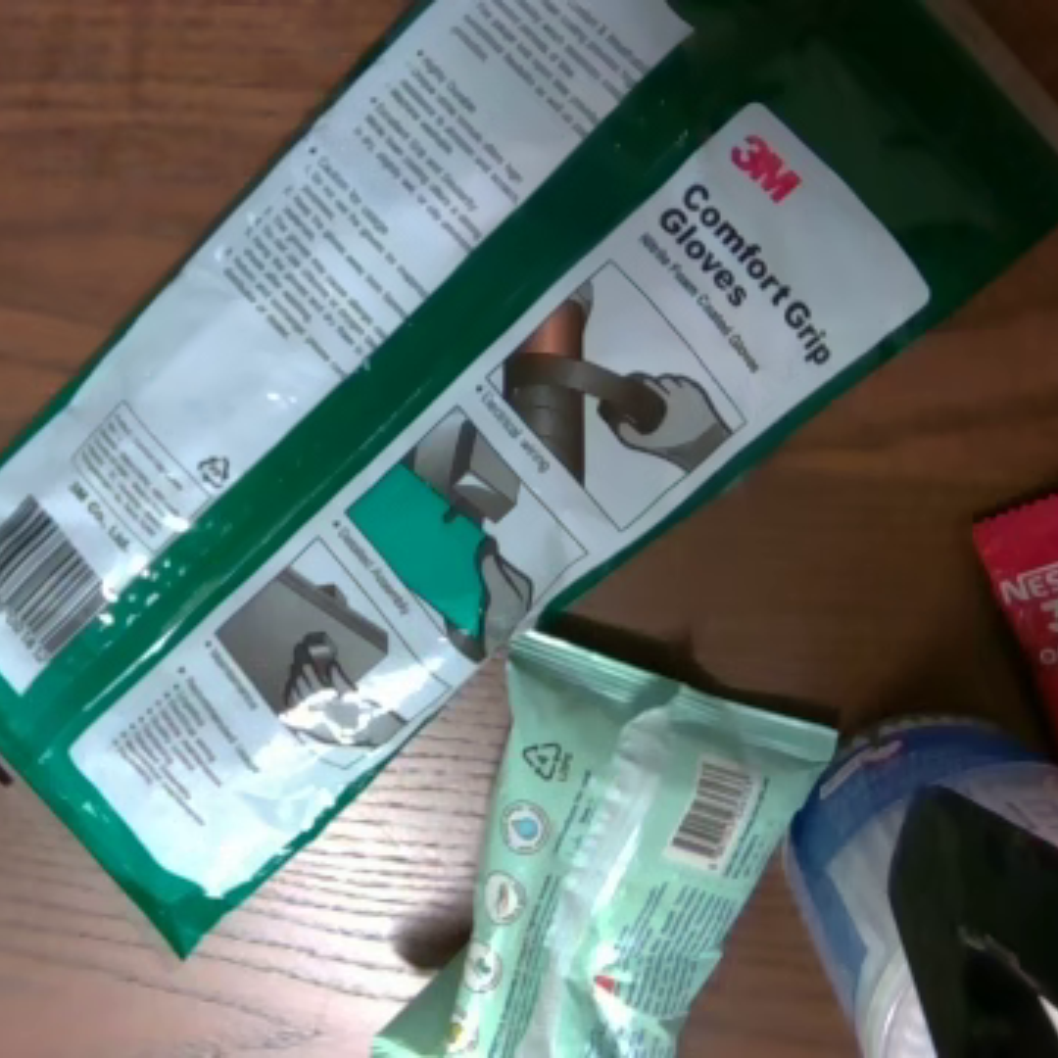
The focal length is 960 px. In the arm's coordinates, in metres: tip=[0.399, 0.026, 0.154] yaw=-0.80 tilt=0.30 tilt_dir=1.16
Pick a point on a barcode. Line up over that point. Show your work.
Barcode: at (39, 583)
Going straight down, the gripper lands at: (466, 584)
Gap right in the image ≈ -0.117 m
Gap up in the image ≈ -0.007 m
Image right, in the arm's axes = (cos(yaw), sin(yaw)) = (cos(-0.80), sin(-0.80)) = (0.697, -0.717)
Image up, in the arm's axes = (-sin(yaw), cos(yaw)) = (0.717, 0.697)
Move = gap right × image right + gap up × image up = -0.117 × (0.697, -0.717) + (-0.007) × (0.717, 0.697) = (-0.087, 0.079) m
Goal = tip + move = (0.399, 0.026) + (-0.087, 0.079) = (0.312, 0.105) m
Length of the move = √((-0.087)² + 0.079²) = 0.118 m
Lined up before moving (within 0.02 m)? 0.118 ≥ 0.02, so no
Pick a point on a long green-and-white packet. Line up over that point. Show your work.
Long green-and-white packet: at (659, 777)
Going straight down, the gripper lands at: (466, 584)
Gap right in the image ≈ 0.048 m
Gap up in the image ≈ -0.048 m
Image right, in the arm's axes = (cos(yaw), sin(yaw)) = (cos(-0.80), sin(-0.80)) = (0.697, -0.717)
Image up, in the arm's axes = (-sin(yaw), cos(yaw)) = (0.717, 0.697)
Move = gap right × image right + gap up × image up = 0.048 × (0.697, -0.717) + (-0.048) × (0.717, 0.697) = (-0.001, -0.068) m
Goal = tip + move = (0.399, 0.026) + (-0.001, -0.068) = (0.398, -0.042) m
Length of the move = √((-0.001)² + (-0.068)²) = 0.068 m
Lined up before moving (within 0.02 m)? 0.068 ≥ 0.02, so no
